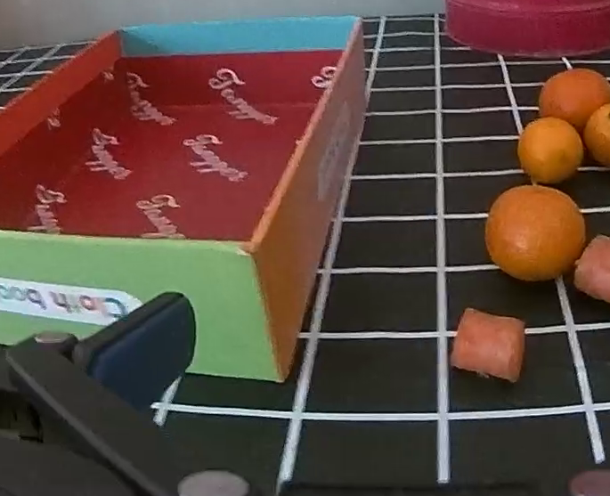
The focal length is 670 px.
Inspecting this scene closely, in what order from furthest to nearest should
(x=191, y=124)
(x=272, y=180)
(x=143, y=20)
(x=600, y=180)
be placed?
(x=143, y=20)
(x=191, y=124)
(x=272, y=180)
(x=600, y=180)

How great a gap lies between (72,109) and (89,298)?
0.191 metres

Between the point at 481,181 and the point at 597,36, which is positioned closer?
the point at 481,181

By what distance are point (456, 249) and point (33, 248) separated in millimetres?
168

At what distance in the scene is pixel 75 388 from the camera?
8.6 centimetres

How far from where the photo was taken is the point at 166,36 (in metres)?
0.409

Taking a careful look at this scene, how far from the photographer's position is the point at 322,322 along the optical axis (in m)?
0.250

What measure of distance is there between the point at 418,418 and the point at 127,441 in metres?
0.145

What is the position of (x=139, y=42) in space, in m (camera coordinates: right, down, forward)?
(-0.112, -0.130, 0.413)

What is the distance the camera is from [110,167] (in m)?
0.370

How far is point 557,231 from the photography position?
233 millimetres

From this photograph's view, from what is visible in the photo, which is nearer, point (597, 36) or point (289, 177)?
point (289, 177)

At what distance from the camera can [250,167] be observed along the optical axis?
0.352m

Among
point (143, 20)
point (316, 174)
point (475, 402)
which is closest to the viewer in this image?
point (475, 402)

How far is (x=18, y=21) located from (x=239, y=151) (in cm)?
45.1

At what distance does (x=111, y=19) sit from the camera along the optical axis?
643mm

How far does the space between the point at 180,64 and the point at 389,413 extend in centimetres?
29.0

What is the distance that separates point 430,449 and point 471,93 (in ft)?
0.901

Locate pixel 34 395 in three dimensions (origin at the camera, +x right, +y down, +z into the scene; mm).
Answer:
(-38, 21, 86)

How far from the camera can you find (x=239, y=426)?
0.213 m

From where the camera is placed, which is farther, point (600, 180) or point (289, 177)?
point (600, 180)

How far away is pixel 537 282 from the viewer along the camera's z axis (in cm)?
24.9

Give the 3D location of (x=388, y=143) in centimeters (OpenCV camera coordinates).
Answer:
(4.6, -5.8, 36.4)
